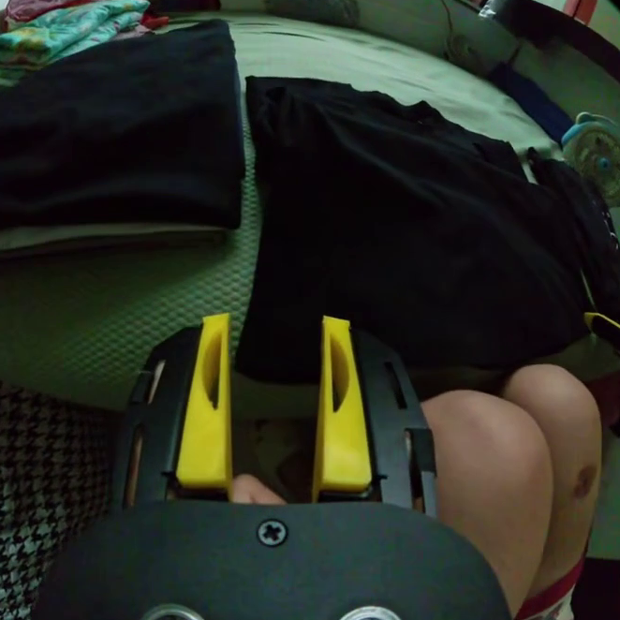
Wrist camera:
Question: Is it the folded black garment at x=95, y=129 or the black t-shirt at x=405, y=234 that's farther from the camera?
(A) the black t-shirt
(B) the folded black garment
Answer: A

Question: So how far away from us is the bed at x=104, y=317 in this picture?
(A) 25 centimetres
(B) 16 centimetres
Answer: A

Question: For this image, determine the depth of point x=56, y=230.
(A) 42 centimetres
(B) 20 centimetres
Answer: B

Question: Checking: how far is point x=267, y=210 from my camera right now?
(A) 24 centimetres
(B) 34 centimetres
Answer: B

